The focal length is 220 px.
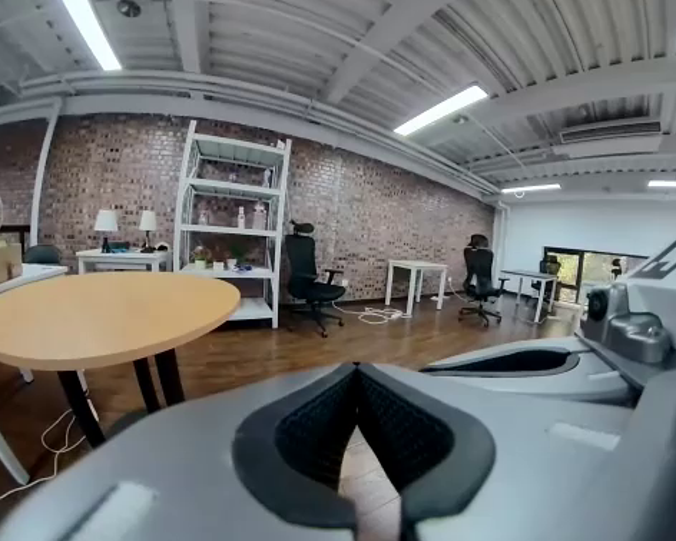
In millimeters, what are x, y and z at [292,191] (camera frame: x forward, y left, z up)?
(2704, 605, 1045)

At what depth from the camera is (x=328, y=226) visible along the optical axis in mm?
2993

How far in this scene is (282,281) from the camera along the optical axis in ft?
9.36

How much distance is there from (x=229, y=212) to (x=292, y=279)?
1.16 m

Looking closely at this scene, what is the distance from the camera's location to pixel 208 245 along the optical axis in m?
2.37

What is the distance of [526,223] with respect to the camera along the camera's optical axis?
4146 millimetres

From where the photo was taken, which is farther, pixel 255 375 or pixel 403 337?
pixel 403 337

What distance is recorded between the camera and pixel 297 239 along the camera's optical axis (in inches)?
95.49

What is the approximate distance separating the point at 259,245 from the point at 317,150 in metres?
1.52

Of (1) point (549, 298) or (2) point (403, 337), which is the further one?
(1) point (549, 298)

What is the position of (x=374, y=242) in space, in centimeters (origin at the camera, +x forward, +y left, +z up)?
(334.7, -57.8, 44.3)

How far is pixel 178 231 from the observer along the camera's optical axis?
5.481ft

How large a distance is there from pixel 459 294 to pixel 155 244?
17.676 feet

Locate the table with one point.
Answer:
[99, 317]

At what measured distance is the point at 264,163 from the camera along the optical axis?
7.871 ft

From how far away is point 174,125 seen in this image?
192.4 cm

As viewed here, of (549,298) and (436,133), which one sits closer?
(436,133)

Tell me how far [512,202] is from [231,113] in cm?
591.6
